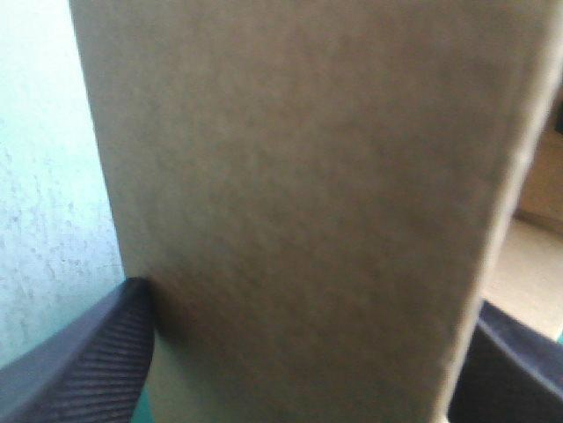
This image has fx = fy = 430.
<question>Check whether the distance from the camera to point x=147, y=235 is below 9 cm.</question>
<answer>no</answer>
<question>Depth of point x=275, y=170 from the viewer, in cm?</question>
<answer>7.3</answer>
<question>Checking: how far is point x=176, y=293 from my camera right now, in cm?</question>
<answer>10.9</answer>
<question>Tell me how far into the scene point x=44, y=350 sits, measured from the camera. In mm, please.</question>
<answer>82</answer>
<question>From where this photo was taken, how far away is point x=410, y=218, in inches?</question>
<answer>2.4</answer>
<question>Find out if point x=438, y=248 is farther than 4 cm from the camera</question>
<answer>yes</answer>
